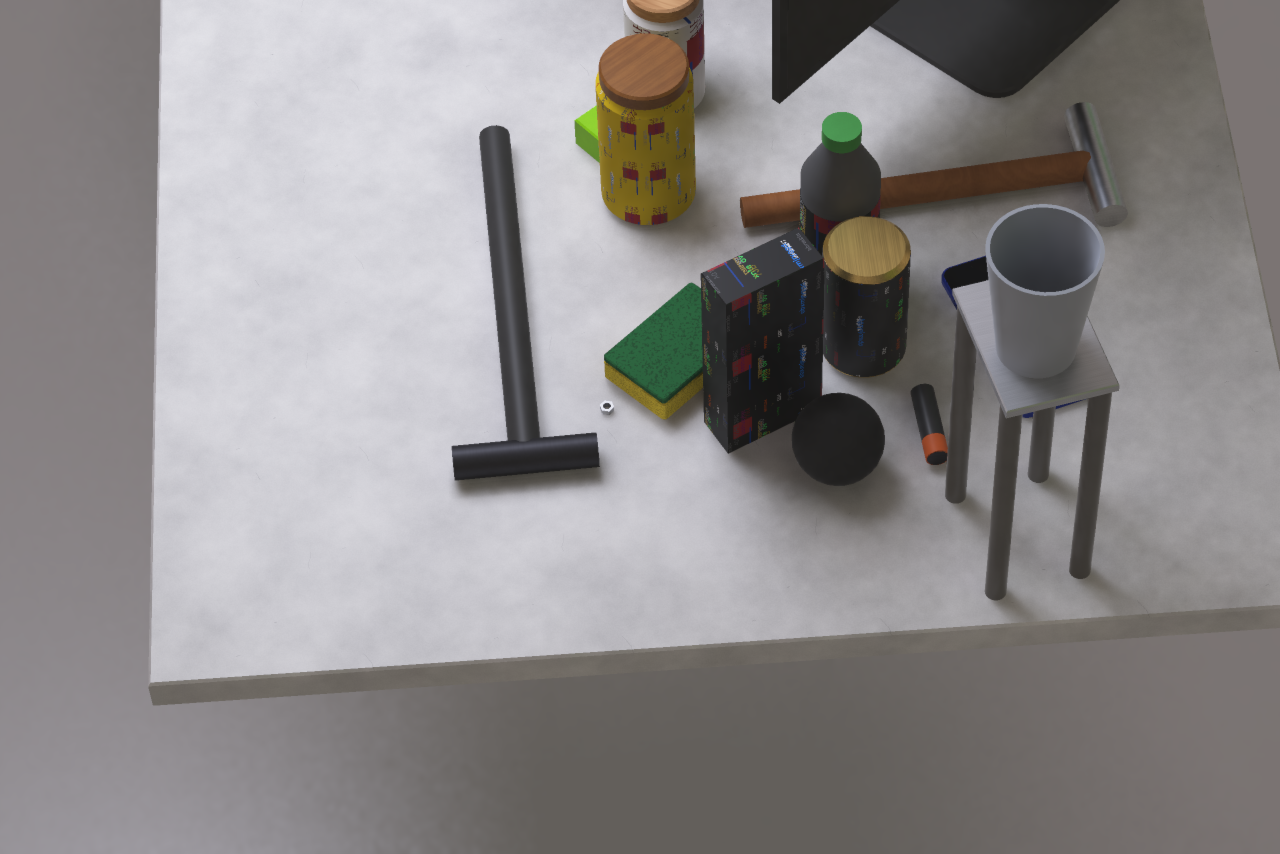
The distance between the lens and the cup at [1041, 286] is 2.57 meters.
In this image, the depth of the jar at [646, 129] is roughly 2.87 meters.
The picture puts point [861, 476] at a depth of 2.78 meters.
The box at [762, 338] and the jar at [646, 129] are 0.22 meters apart.
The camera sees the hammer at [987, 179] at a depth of 2.95 meters.
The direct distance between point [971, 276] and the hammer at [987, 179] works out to 0.09 meters.
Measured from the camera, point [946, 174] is 2.95 meters away.
